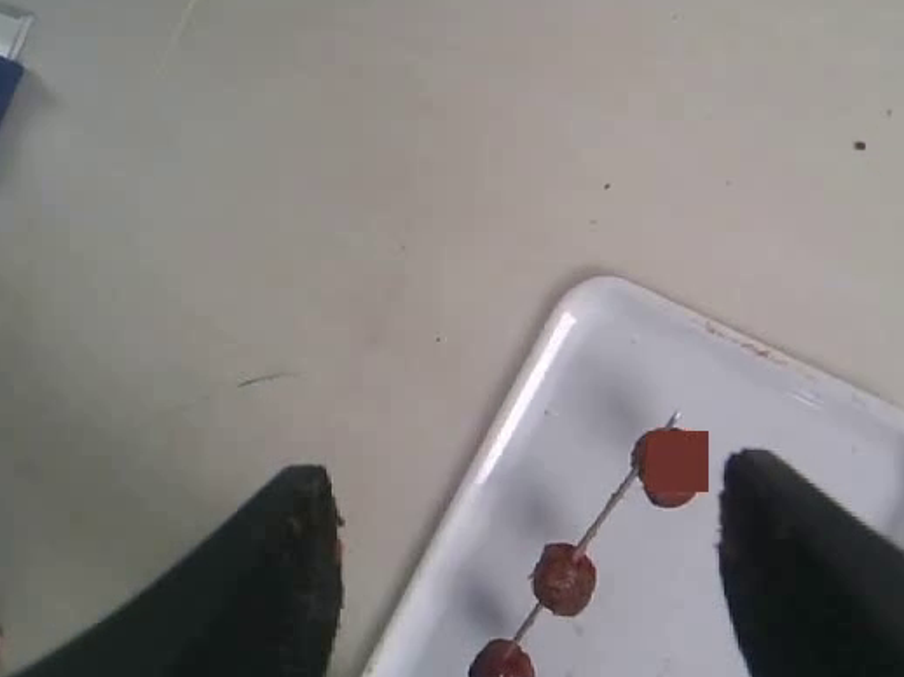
[request] Which vertical edge of the picture, left or right, is furthest from the white tray at (650,663)?
[reply] left
[request] Of the two sideways gaps around the white tray at (650,663), is the gap to the left border the larger one?
[reply] yes
